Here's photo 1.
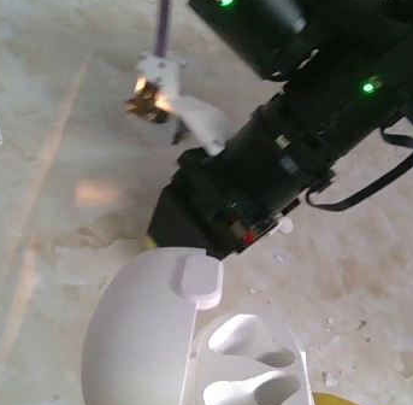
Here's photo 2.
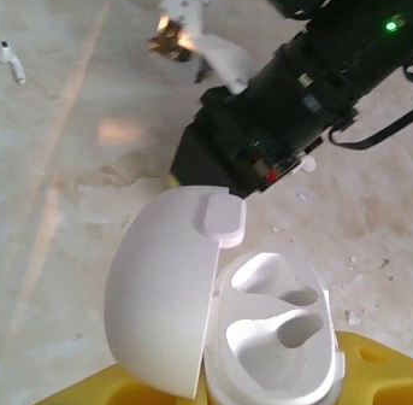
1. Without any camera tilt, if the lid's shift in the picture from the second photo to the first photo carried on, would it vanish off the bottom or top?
bottom
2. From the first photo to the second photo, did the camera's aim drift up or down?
down
